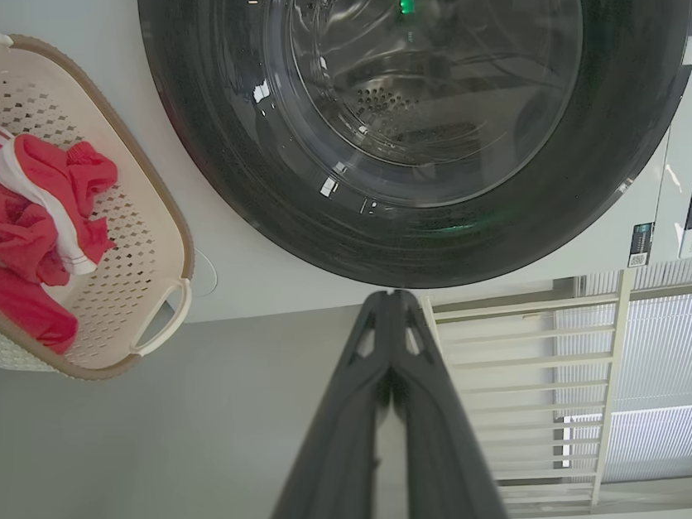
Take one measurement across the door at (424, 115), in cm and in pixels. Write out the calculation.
Physical size: about 47.3 cm
Edges: (168, 115), (672, 115)
Apparent size = 672 - 168 = 504 px
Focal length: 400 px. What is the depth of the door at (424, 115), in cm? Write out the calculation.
Depth = focal length * physical size / apparent size = 400 * 47.3 / 504 = 37.5 cm
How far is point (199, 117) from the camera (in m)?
0.39
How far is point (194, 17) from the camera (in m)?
0.34
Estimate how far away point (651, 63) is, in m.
0.34
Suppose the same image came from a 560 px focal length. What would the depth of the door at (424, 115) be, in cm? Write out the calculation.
Depth = focal length * physical size / apparent size = 560 * 47.3 / 504 = 52.6 cm
